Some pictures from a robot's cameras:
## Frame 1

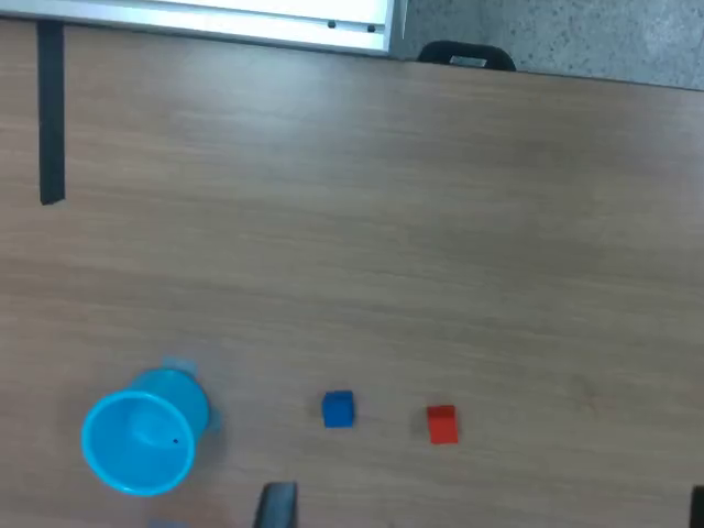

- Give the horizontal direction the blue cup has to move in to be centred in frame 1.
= right
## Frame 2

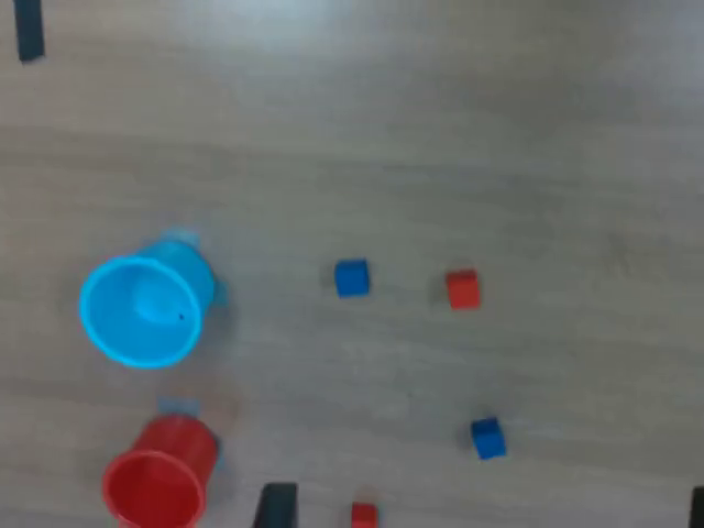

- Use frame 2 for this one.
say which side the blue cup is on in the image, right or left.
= left
